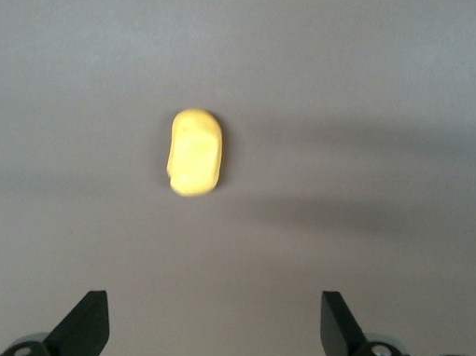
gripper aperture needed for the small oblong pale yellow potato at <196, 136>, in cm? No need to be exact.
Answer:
5 centimetres
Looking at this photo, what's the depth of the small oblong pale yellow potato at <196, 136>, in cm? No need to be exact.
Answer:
37 centimetres
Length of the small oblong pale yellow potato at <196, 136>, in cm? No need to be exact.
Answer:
9 centimetres
